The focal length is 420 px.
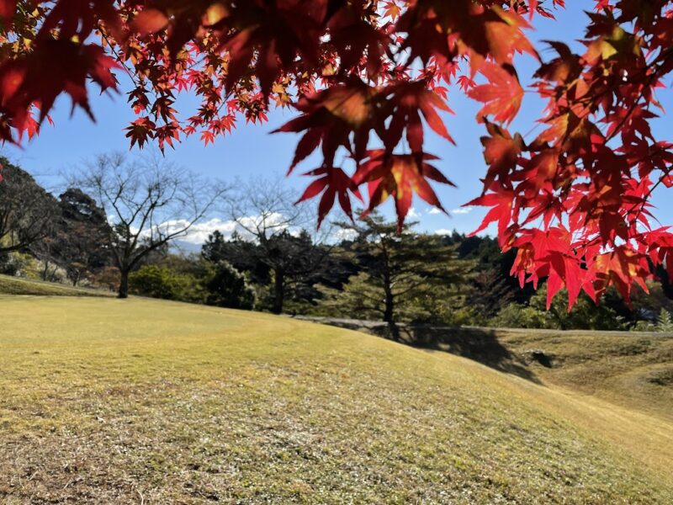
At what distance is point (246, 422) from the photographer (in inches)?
135

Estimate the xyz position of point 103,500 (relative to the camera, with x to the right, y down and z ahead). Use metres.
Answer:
(-1.24, 1.32, 2.22)

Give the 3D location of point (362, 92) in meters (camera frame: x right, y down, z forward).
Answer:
(0.05, -0.30, 0.79)

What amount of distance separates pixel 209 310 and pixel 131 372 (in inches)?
332

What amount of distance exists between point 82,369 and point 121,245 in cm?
1458

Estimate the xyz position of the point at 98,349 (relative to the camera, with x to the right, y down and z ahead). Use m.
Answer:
(-2.79, 1.14, 4.89)

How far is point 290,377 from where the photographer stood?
15.8 ft

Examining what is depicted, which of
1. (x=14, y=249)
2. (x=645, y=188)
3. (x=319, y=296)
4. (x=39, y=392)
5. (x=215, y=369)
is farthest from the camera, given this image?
(x=319, y=296)

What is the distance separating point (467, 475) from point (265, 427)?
160 cm

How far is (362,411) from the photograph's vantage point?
13.4 ft

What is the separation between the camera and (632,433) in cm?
568

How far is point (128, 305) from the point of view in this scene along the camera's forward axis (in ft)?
36.0

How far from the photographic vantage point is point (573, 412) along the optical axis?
5.86 m

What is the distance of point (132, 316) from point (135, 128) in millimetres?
7320

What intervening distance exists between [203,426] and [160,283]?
16.4 metres

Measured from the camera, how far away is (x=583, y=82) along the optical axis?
0.98m

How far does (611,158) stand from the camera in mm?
1062

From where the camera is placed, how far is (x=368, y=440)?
3.46 m

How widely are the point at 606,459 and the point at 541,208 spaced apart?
4079 millimetres

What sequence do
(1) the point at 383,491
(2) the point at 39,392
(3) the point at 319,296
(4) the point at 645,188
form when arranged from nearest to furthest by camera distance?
1. (4) the point at 645,188
2. (1) the point at 383,491
3. (2) the point at 39,392
4. (3) the point at 319,296

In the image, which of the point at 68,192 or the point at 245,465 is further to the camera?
the point at 68,192

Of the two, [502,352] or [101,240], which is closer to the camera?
[502,352]
